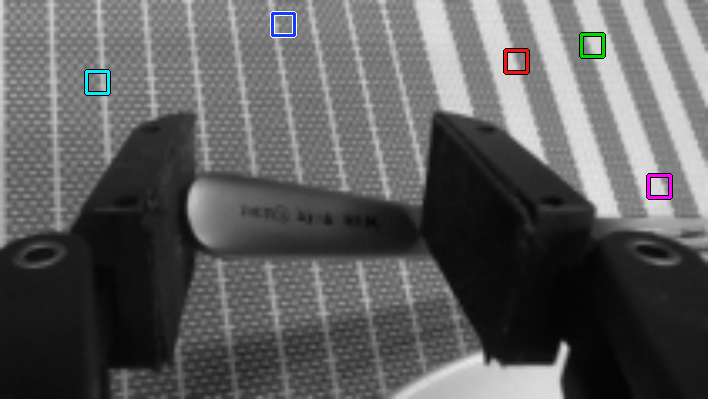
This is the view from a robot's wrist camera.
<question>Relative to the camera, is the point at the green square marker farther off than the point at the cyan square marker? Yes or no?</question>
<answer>Yes</answer>
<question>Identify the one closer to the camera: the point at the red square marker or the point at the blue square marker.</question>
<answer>The point at the blue square marker</answer>
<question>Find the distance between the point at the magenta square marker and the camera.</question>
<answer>~8.2 inches</answer>
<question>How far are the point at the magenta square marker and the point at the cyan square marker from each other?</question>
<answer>~7.3 inches</answer>
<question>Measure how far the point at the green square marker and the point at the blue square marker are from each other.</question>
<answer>~4.6 inches</answer>
